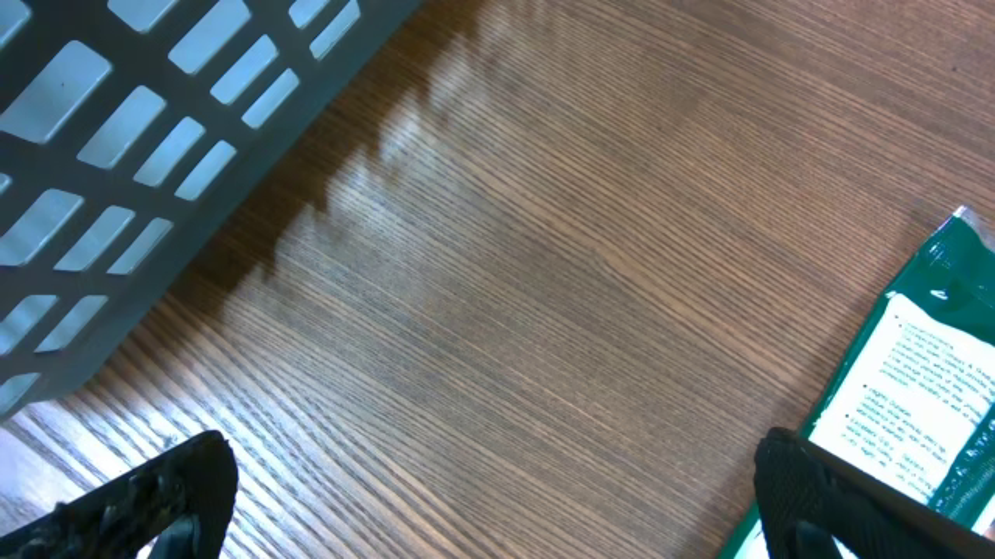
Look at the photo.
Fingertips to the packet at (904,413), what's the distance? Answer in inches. About 7.8 in straight-line.
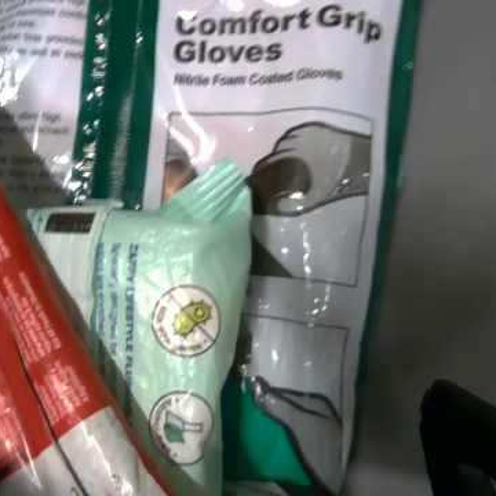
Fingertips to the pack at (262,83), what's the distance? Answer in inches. About 2.9 in straight-line.
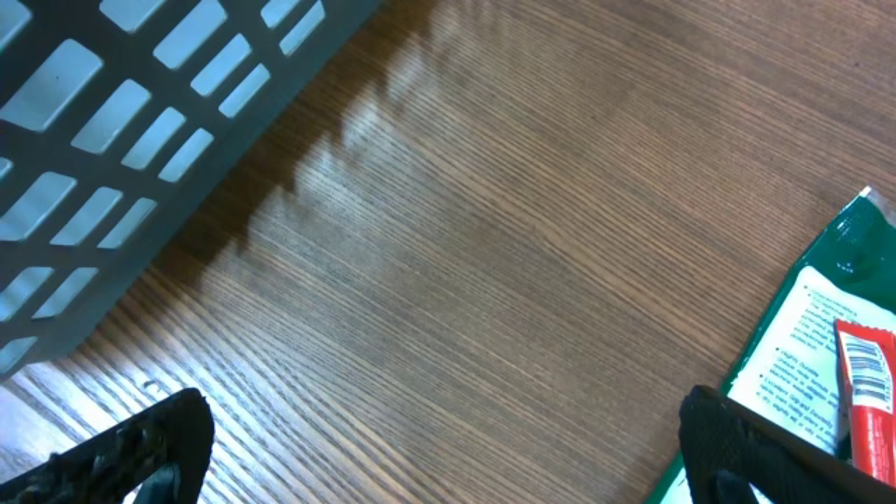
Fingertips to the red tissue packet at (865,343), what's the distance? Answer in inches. About 8.4 in straight-line.
